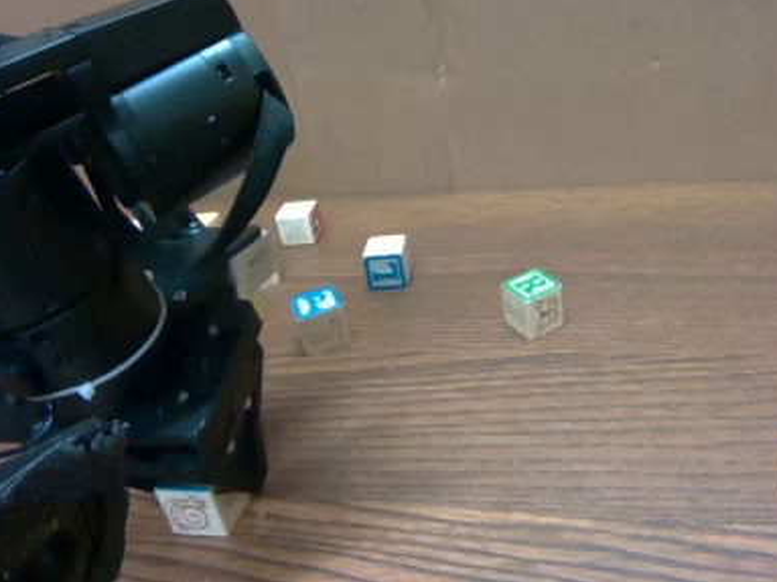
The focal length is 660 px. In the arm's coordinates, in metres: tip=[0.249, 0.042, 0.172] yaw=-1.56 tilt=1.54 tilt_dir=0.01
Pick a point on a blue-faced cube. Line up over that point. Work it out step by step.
Blue-faced cube: pixel (388, 266)
Spot straight below the gripper: below the image
Error right in the image ≈ -0.086 m
Error up in the image ≈ 0.353 m
Image right, in the arm's axes = (cos(yaw), sin(yaw)) = (cos(-1.56), sin(-1.56)) = (0.011, -1.000)
Image up, in the arm's axes = (-sin(yaw), cos(yaw)) = (1.000, 0.011)
Move = error right · image right + error up · image up = -0.086 · (0.011, -1.000) + 0.353 · (1.000, 0.011) = (0.352, 0.090) m
New position = tip + move = (0.249, 0.042) + (0.352, 0.090) = (0.601, 0.132) m
Distance to move = √(0.352² + 0.090²) = 0.363 m
Lined up to begin with (within 0.02 m)? 0.363 ≥ 0.02, so no
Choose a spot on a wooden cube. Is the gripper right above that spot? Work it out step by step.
Wooden cube: pixel (203, 512)
Spot straight below the gripper: below the image
Error right in the image ≈ -0.146 m
Error up in the image ≈ 0.140 m
Image right, in the arm's axes = (cos(yaw), sin(yaw)) = (cos(-1.56), sin(-1.56)) = (0.011, -1.000)
Image up, in the arm's axes = (-sin(yaw), cos(yaw)) = (1.000, 0.011)
Move = error right · image right + error up · image up = -0.146 · (0.011, -1.000) + 0.140 · (1.000, 0.011) = (0.138, 0.148) m
New position = tip + move = (0.249, 0.042) + (0.138, 0.148) = (0.387, 0.190) m
Distance to move = √(0.138² + 0.148²) = 0.202 m
Lined up (within 0.02 m)? 0.202 ≥ 0.02, so no
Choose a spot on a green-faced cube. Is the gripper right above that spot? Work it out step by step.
Green-faced cube: pixel (532, 291)
Spot straight below the gripper: below the image
Error right in the image ≈ 0.017 m
Error up in the image ≈ 0.284 m
Image right, in the arm's axes = (cos(yaw), sin(yaw)) = (cos(-1.56), sin(-1.56)) = (0.011, -1.000)
Image up, in the arm's axes = (-sin(yaw), cos(yaw)) = (1.000, 0.011)
Move = error right · image right + error up · image up = 0.017 · (0.011, -1.000) + 0.284 · (1.000, 0.011) = (0.284, -0.014) m
New position = tip + move = (0.249, 0.042) + (0.284, -0.014) = (0.533, 0.028) m
Distance to move = √(0.284² + (-0.014)²) = 0.284 m
Lined up (within 0.02 m)? 0.284 ≥ 0.02, so no
